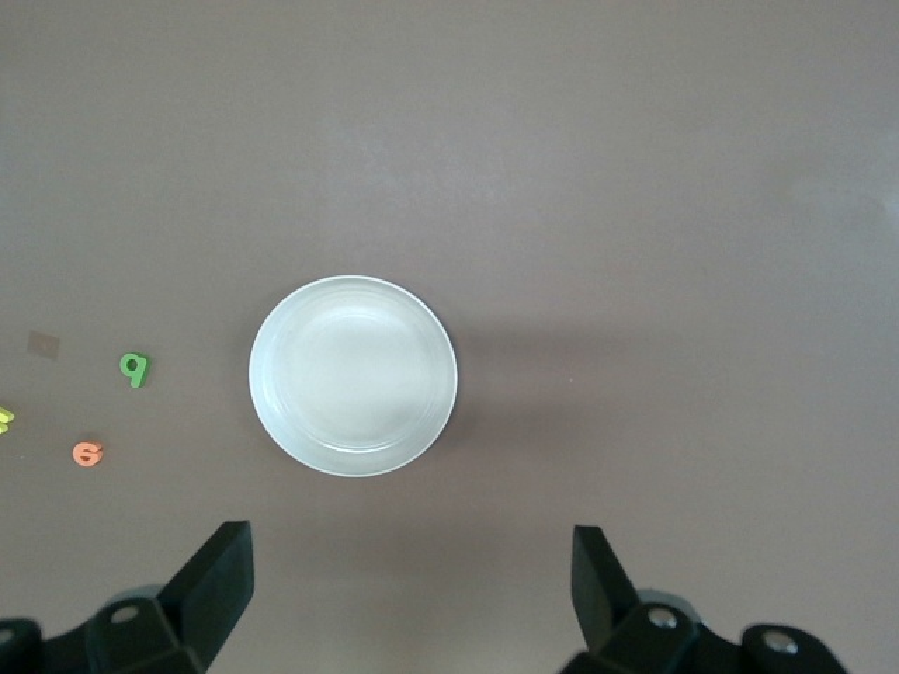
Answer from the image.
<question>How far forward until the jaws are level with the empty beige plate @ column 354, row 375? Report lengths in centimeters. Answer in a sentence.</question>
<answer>To be level with the empty beige plate, the gripper must still advance 37.8 cm.</answer>
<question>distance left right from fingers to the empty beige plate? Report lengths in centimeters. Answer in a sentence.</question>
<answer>The arm's lateral step to align the jaws with the empty beige plate is 8.3 cm to the left.</answer>
